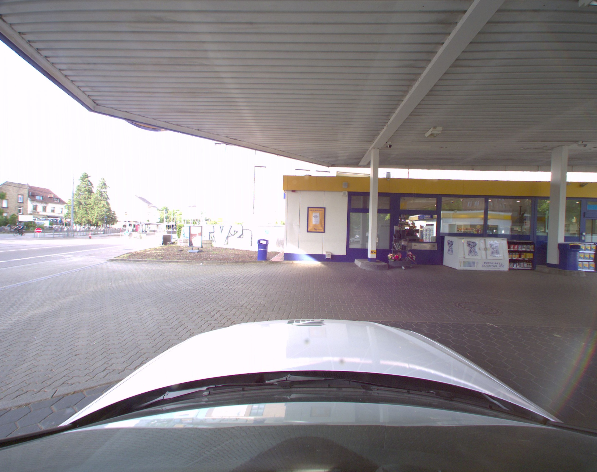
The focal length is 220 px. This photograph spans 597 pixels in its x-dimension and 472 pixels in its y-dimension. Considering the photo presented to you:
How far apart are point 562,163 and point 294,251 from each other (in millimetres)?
12680

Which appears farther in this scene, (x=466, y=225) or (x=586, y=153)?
(x=466, y=225)

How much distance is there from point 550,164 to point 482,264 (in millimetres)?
4607

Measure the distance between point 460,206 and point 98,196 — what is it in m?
84.0

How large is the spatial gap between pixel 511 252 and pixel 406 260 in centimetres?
431

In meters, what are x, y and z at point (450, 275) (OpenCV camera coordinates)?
(4.83, 1.31, 7.31)

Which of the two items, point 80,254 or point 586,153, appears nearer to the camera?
point 586,153

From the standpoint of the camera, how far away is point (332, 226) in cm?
934

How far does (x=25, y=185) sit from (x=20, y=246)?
7066 cm

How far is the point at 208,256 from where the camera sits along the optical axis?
11.1 meters

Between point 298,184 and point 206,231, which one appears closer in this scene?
point 298,184

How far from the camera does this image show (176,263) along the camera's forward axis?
32.2 ft

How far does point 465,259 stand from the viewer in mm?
8235

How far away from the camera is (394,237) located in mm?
8328

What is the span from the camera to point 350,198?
30.6ft

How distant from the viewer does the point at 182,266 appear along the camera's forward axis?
913 centimetres

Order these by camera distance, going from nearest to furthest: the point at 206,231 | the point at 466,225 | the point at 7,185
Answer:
the point at 466,225, the point at 206,231, the point at 7,185

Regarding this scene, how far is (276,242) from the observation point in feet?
46.9

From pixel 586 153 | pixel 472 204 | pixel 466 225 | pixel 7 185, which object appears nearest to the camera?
pixel 586 153

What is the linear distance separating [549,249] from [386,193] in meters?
6.31

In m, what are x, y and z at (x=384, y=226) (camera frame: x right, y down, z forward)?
(3.43, -0.35, 9.34)

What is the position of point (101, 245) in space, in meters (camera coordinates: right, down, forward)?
(-19.23, 0.99, 21.40)

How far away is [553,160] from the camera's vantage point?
27.3 ft
